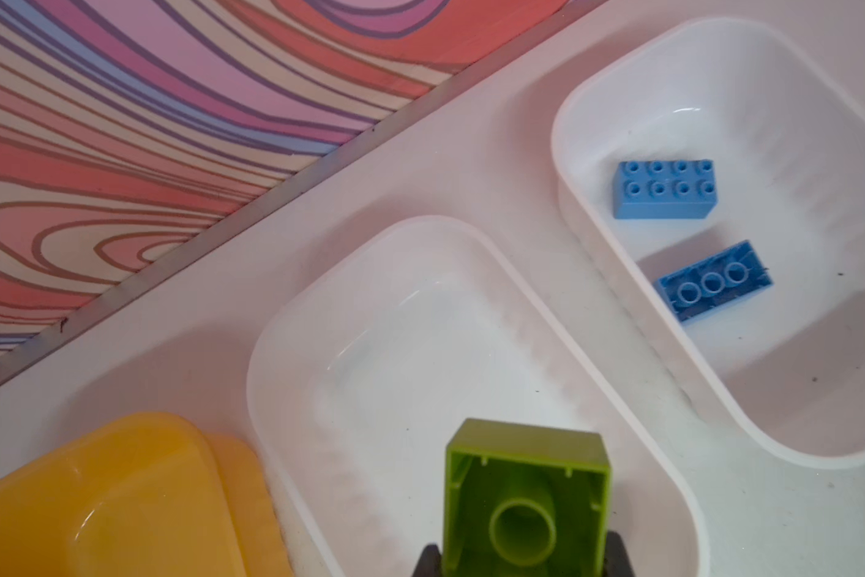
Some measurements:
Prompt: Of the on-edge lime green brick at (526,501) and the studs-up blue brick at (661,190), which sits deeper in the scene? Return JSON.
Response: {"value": "studs-up blue brick"}

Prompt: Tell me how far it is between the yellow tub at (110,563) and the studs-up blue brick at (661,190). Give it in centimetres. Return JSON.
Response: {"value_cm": 44.1}

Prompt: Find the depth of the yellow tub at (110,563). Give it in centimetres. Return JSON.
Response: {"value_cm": 27.7}

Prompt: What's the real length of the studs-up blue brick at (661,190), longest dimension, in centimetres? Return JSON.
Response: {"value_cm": 6.9}

